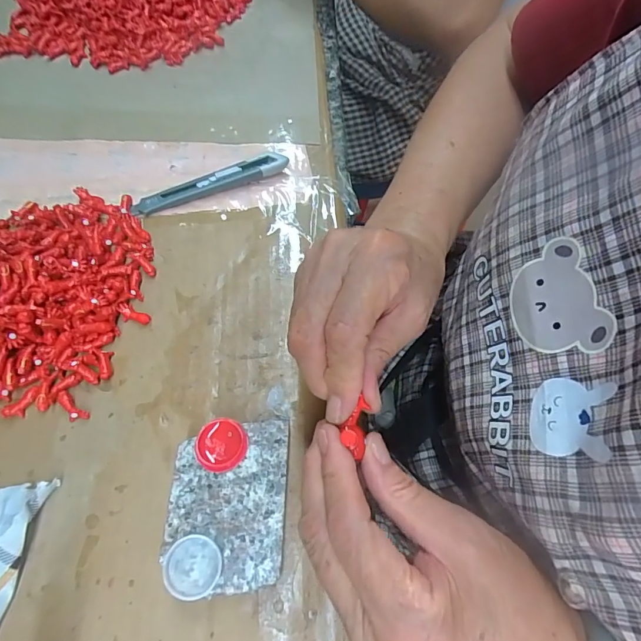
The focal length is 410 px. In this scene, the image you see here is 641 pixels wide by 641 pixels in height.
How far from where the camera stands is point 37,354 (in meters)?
0.26

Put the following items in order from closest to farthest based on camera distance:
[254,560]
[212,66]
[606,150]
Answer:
[606,150] → [254,560] → [212,66]

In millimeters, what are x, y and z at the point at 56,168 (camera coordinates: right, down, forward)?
(-211, -122, 332)

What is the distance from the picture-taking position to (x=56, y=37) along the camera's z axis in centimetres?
39.3

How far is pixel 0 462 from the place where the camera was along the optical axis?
23.8cm

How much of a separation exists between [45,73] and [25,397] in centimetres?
31.6

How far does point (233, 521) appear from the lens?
214 millimetres

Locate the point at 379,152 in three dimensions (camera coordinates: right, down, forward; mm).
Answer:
(87, -252, 620)

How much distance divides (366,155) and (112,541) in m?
0.57

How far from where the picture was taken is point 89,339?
0.869ft

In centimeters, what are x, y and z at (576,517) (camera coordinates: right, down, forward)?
(9.4, 7.2, 15.2)

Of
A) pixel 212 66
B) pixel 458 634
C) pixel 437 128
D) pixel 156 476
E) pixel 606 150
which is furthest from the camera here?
pixel 212 66

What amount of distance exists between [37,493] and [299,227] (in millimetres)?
233

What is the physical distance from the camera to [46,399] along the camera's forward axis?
24.8 cm

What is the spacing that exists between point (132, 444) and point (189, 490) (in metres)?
0.05

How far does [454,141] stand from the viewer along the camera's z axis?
0.28 meters

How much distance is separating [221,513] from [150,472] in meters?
0.05

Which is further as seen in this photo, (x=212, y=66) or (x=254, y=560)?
(x=212, y=66)

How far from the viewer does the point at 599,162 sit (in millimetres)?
178

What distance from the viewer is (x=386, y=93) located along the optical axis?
0.58 meters

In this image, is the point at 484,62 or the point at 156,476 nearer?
the point at 156,476

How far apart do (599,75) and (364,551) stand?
0.22m

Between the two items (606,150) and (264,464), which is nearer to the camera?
(606,150)
